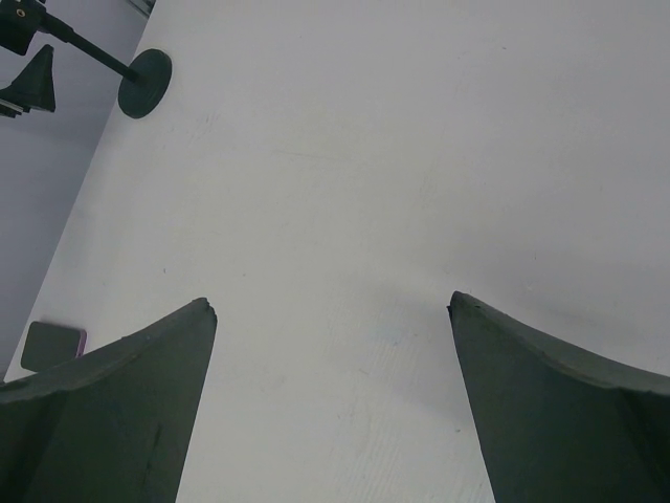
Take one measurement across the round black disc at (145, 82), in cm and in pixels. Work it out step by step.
Physical size ≈ 11.0 cm
Opposite edges: (128, 115), (162, 51)
Apparent size = √((162 − 128)² + (115 − 51)²) = 72 px
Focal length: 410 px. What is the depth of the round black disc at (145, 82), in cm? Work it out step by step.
Depth = focal length × physical size / apparent size = 410 × 11.0 / 72 = 62.6 cm
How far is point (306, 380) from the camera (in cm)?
36.3
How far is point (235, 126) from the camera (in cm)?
49.9
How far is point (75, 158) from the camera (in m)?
0.723
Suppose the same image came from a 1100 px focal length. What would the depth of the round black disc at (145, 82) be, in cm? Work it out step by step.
Depth = focal length × physical size / apparent size = 1100 × 11.0 / 72 = 168.1 cm
